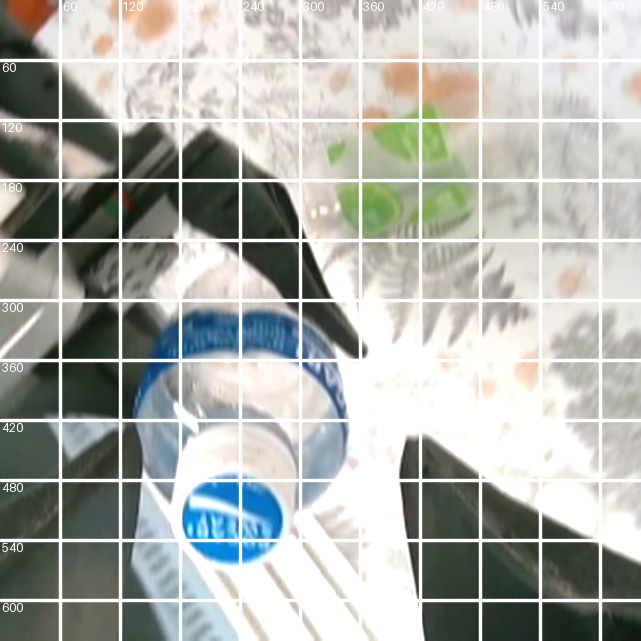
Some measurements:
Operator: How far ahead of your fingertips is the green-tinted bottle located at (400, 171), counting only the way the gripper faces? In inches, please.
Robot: 11.5 in.
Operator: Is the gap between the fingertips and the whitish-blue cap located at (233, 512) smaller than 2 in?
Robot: Yep
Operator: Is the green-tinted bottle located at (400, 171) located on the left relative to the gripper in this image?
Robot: Nope
